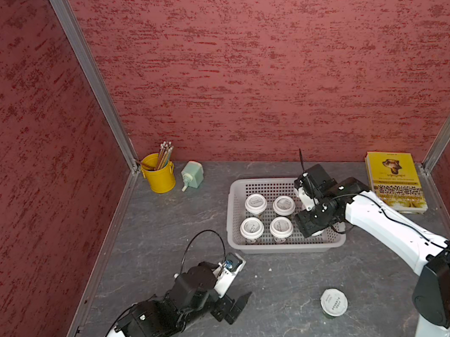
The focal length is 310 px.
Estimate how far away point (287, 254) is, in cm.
97.7
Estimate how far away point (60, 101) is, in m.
0.832
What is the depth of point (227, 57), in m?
0.926
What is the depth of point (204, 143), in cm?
119.2
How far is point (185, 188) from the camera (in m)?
1.131
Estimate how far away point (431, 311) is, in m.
0.507
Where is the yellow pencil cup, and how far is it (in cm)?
(161, 180), 110.5 cm
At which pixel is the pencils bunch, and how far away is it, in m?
(165, 150), 1.042 m
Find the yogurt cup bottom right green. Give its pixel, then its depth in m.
(333, 301), 0.823 m
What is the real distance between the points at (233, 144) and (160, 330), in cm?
80.2
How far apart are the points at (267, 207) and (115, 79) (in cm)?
63.5
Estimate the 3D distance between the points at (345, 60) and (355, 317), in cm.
75.5
